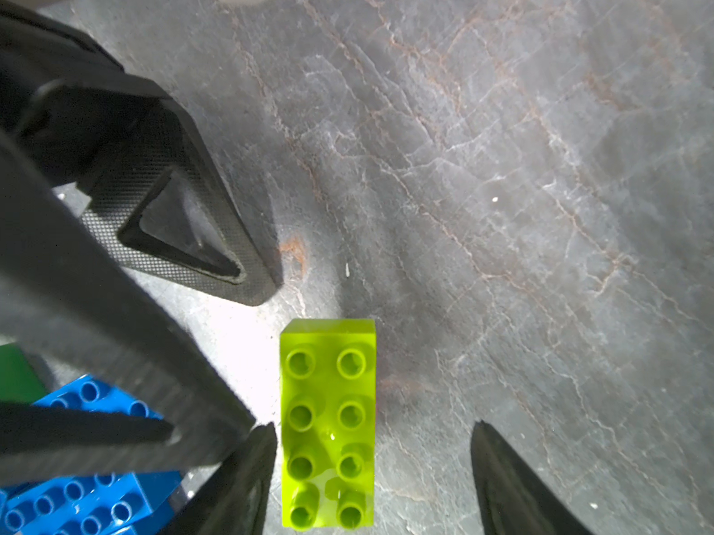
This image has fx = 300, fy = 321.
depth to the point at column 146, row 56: 15 cm
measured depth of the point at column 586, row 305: 13 cm
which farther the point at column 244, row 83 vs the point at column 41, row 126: the point at column 244, row 83
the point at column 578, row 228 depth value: 13 cm
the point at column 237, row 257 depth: 14 cm
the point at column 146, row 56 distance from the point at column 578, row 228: 21 cm
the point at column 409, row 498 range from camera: 14 cm
